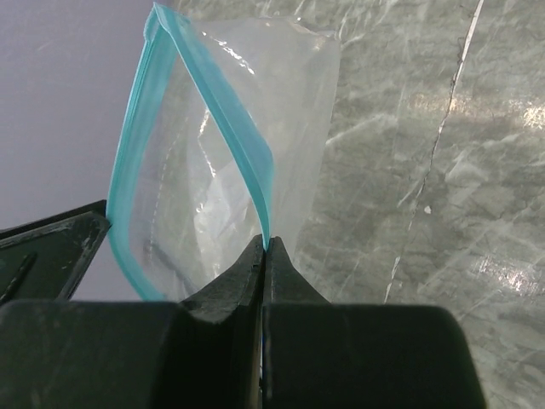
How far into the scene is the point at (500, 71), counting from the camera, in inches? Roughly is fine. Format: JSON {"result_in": 8}
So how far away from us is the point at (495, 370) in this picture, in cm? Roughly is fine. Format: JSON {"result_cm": 20}
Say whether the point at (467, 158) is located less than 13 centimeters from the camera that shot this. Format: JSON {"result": false}
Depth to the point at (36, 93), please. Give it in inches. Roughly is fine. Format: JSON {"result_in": 20}
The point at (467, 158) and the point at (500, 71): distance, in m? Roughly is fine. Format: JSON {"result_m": 0.05}
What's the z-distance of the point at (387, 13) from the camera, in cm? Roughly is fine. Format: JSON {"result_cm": 25}
